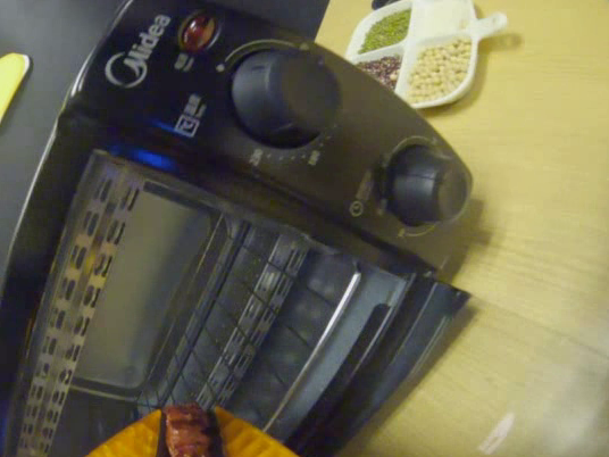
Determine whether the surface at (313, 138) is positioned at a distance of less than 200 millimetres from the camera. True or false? True
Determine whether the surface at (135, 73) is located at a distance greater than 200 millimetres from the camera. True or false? False
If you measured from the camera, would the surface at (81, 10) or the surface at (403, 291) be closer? The surface at (403, 291)
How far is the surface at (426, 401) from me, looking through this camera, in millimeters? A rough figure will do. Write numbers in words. One hundred sixty-six millimetres
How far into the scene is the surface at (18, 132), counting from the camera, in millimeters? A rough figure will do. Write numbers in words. Three hundred sixty-eight millimetres
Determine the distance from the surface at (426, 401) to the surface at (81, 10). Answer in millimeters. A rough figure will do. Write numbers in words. Six hundred sixty-seven millimetres
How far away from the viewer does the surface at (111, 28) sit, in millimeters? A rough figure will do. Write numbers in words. Eighty-five millimetres
